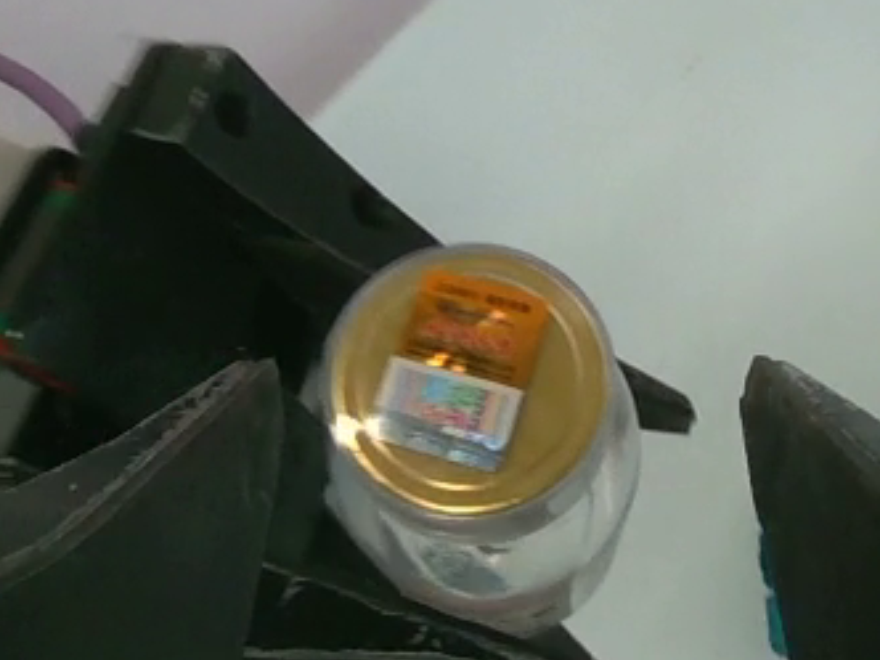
depth from camera for the gold lid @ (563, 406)
Tell me briefly.
About 14.2 cm.
Which way, and how far, should the hand shift sideways to be centered on the gold lid? Tell me briefly.
About 0.7 cm to the right, I think.
